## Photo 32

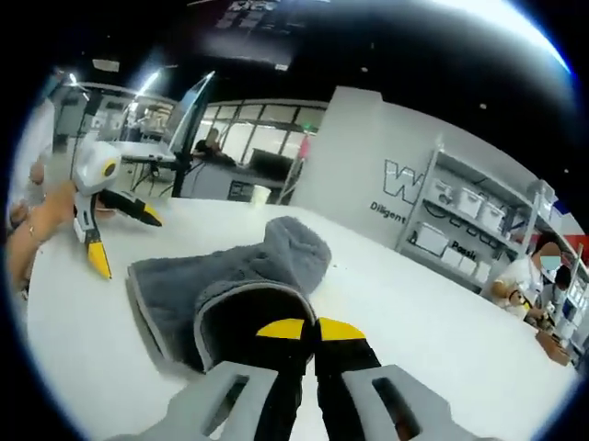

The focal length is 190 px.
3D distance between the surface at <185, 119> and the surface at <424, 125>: 2.93 m
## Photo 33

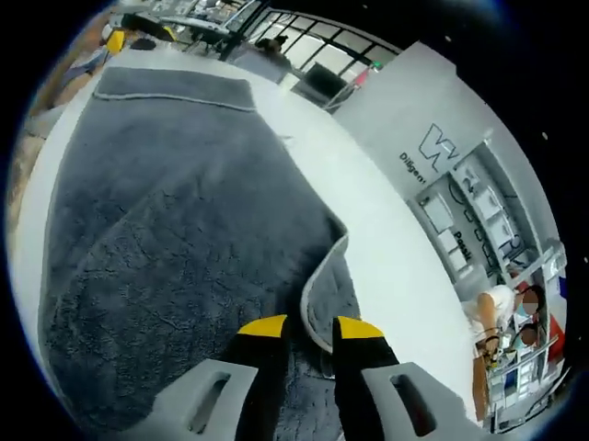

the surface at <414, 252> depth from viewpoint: 0.50 m
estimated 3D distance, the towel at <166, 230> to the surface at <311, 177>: 0.24 m
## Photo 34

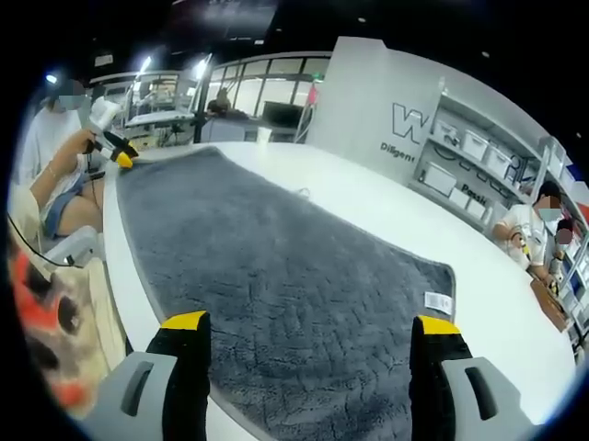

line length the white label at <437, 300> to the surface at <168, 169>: 0.60 m
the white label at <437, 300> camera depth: 0.22 m
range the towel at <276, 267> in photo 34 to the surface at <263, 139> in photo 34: 0.83 m
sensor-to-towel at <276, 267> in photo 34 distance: 0.22 m
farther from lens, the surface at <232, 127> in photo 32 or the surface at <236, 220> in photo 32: the surface at <232, 127> in photo 32
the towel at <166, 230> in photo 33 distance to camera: 0.11 m
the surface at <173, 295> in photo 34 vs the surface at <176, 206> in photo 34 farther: the surface at <176, 206> in photo 34
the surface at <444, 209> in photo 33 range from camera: 1.75 m
